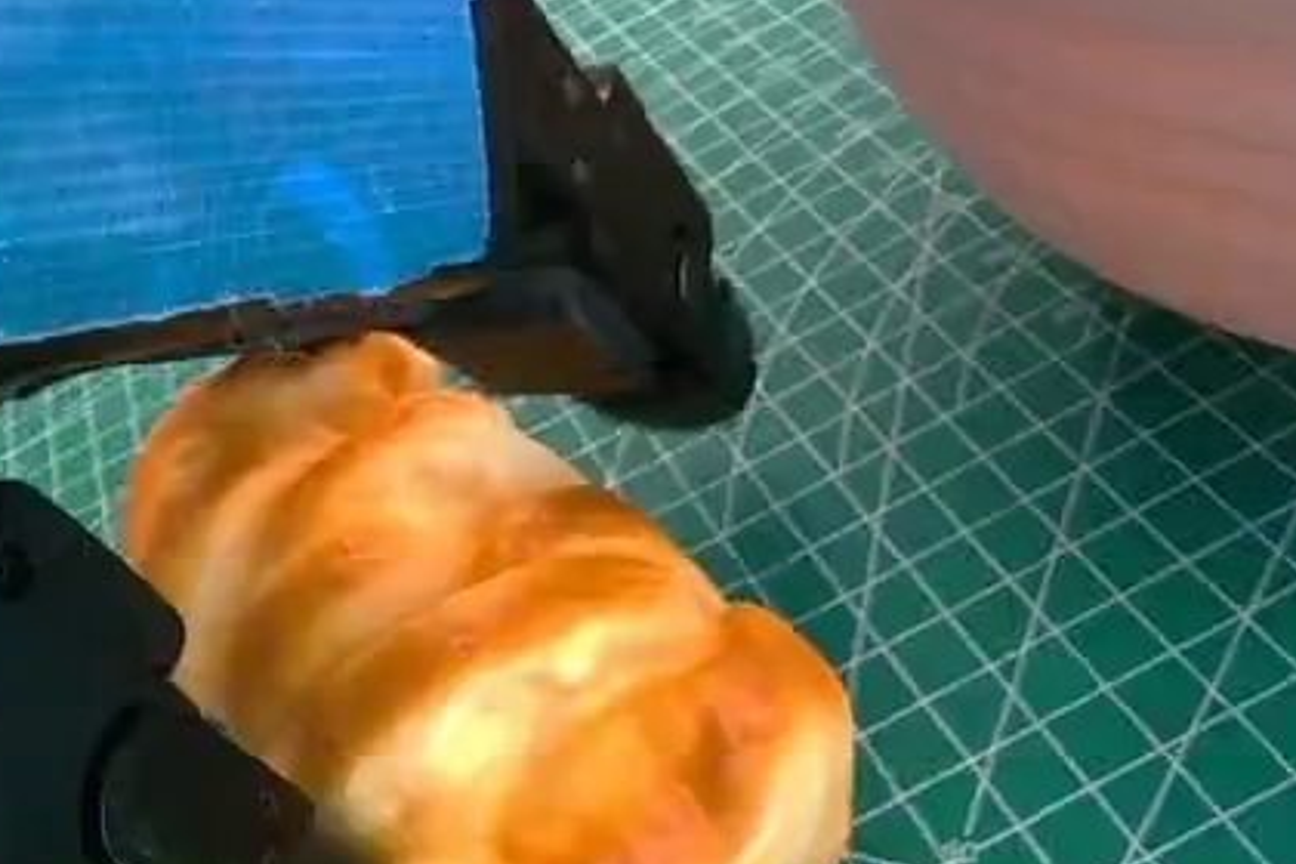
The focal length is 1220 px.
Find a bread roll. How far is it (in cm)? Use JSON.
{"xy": [581, 760], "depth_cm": 12.7}
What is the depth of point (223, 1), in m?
0.065
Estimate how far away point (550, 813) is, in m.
0.126
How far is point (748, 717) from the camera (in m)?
0.128
